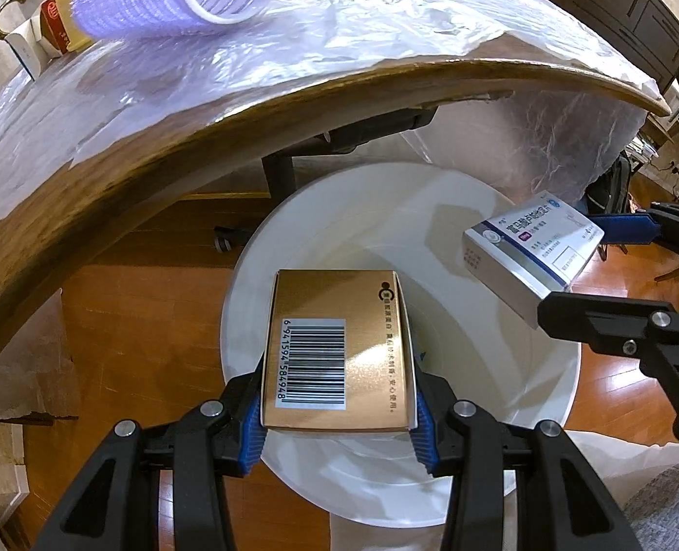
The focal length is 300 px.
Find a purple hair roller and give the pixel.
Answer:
[173, 3]

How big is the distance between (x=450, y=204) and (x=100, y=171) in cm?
23.6

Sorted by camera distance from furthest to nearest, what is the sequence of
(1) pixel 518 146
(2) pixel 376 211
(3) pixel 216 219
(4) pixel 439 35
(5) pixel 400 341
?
(3) pixel 216 219
(1) pixel 518 146
(2) pixel 376 211
(5) pixel 400 341
(4) pixel 439 35

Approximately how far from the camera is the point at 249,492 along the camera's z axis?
65.1 cm

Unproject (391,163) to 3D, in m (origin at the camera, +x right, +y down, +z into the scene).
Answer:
(0.040, -0.085, 0.214)

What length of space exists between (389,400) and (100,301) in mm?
1122

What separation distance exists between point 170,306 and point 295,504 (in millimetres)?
703

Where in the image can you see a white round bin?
[509,386]

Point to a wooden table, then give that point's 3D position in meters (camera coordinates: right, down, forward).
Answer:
[193, 129], at (-0.025, -0.025, 0.042)

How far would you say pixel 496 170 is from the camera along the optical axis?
48.8cm

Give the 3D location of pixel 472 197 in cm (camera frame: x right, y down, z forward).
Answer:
(10.8, -6.4, 22.0)

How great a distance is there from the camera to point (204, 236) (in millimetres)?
922

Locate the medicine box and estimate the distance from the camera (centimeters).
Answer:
(531, 250), 9.5 centimeters

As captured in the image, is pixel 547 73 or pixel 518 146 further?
pixel 518 146

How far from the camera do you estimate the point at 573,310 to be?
0.223ft

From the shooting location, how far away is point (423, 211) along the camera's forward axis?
0.24 metres

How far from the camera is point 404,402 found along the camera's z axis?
74 millimetres

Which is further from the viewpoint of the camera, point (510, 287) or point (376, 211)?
point (376, 211)

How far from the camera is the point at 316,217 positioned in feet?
0.67

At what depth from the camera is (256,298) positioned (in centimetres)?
16.9

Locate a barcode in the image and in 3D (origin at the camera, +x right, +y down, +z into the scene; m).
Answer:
(336, 348), at (-0.001, 0.020, 0.081)

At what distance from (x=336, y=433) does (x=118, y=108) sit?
9.3 cm
